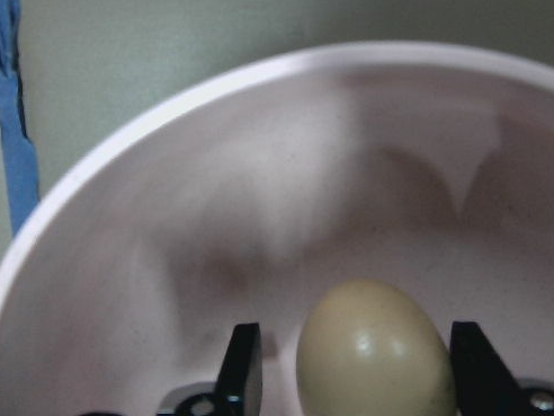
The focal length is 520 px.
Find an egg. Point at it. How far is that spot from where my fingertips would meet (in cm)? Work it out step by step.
Where the fingertips would meet: pixel (354, 353), depth: about 16.0 cm
Egg: pixel (374, 374), depth: about 12.9 cm
Ahead = object depth - fingertip depth = 12.9 - 16.0 = -3.1 cm
Right of the fingertips: about 0.2 cm
Down from the fingertips: about -0.6 cm
Distance = sqrt(ahead^2 + right^2 + down^2) = sqrt((-3.1)^2 + 0.2^2 + (-0.6)^2) = 3.2 cm
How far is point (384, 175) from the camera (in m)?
0.152
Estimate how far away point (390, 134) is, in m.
0.149
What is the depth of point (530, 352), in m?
0.166
